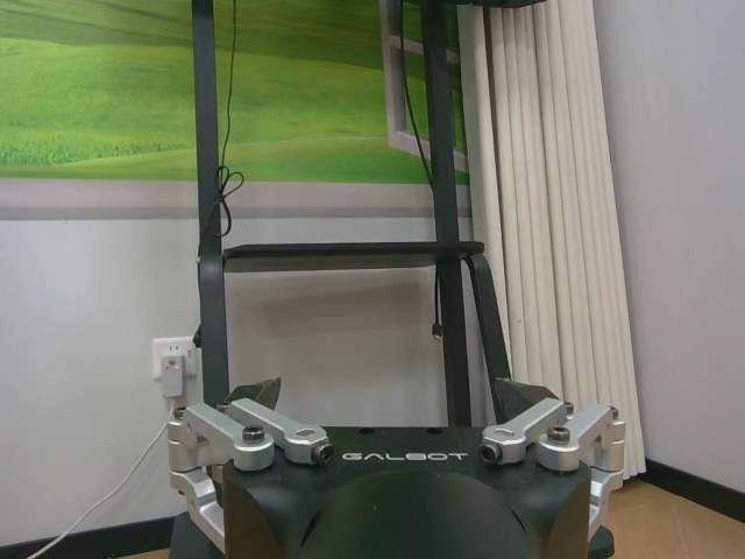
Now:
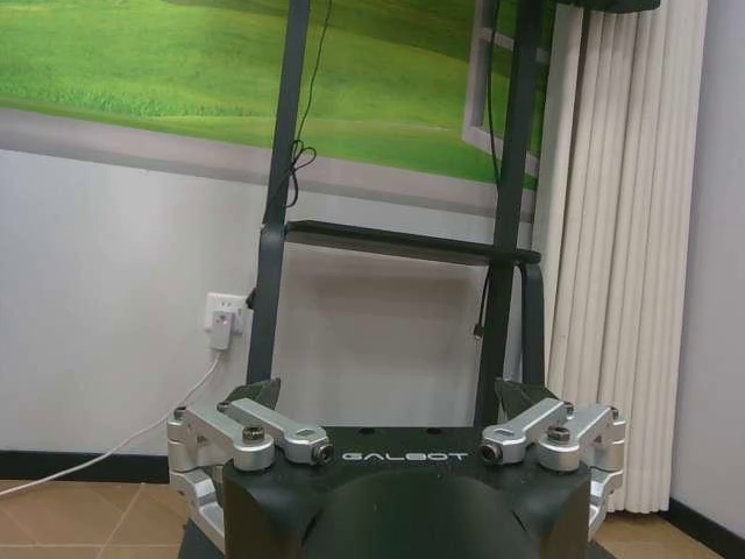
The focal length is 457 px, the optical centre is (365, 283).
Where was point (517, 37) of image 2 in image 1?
[425, 41]
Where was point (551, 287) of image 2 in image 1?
[499, 275]
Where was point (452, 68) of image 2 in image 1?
[367, 77]
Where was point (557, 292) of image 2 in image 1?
[505, 279]
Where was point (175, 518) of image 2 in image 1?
out of view
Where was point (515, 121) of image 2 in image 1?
[436, 120]
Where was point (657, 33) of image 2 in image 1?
[552, 22]
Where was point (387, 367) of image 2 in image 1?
[352, 383]
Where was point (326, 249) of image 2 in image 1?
[270, 274]
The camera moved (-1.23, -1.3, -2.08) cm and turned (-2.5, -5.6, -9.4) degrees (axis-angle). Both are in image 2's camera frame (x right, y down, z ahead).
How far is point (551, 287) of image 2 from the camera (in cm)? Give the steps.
Match in image 1: (499, 275)
Lens distortion: small
Corrected for the turn = (499, 275) rotated by (2.5, 5.6, 9.4) degrees = (550, 281)
Shift in y = 281 - 287 = -6 px, too small to triangulate
Estimated depth ~ 103.8 cm
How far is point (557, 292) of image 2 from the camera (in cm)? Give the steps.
Match in image 1: (505, 279)
Lens distortion: small
Corrected for the turn = (505, 279) rotated by (2.5, 5.6, 9.4) degrees = (556, 286)
Shift in y = 286 - 292 = -6 px, too small to triangulate
Estimated depth ~ 104.0 cm
